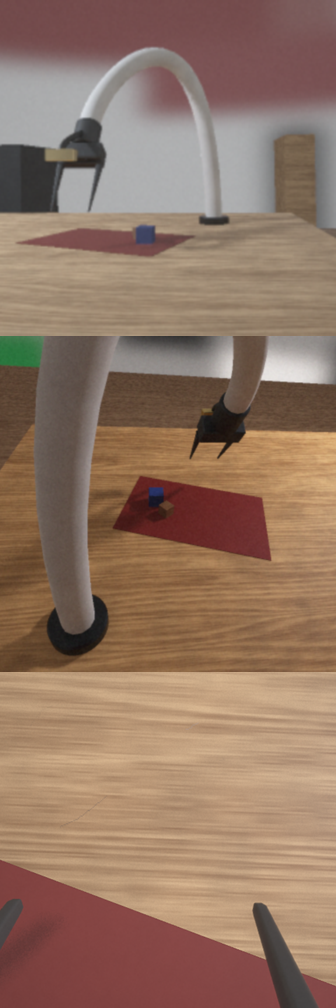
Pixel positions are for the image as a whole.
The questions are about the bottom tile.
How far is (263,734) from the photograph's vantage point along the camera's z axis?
0.181 meters

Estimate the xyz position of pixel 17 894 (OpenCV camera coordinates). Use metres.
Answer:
(-0.087, 0.031, 0.176)

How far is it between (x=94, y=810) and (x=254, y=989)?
13.9 centimetres

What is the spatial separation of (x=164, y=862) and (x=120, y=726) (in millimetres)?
84

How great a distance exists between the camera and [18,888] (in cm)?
17.6

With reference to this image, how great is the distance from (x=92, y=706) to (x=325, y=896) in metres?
0.178

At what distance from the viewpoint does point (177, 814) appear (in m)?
0.180

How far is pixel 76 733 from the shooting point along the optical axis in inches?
7.11

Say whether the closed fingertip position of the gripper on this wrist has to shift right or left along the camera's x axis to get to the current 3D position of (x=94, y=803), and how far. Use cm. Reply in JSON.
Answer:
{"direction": "left", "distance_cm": 3.3}

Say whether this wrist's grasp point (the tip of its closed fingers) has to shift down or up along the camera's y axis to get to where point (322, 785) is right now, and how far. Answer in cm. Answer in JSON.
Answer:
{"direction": "up", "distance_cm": 5.3}

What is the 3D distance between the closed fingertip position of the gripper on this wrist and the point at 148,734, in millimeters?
117

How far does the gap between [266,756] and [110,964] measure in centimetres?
15.2

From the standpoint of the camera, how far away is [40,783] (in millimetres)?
180

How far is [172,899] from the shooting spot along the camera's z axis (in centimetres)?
17.8

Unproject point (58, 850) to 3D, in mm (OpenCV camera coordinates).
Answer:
(-64, 6, 179)

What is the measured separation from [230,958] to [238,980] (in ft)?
0.045

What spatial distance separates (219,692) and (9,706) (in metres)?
0.124

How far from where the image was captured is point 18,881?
0.578 feet

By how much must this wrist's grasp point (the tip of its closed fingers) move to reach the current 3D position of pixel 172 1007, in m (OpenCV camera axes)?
(0.012, 0.075, 0.077)

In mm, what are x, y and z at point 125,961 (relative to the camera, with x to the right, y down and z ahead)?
(-24, 70, 175)

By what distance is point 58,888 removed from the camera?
0.176m

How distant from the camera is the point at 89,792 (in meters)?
0.180
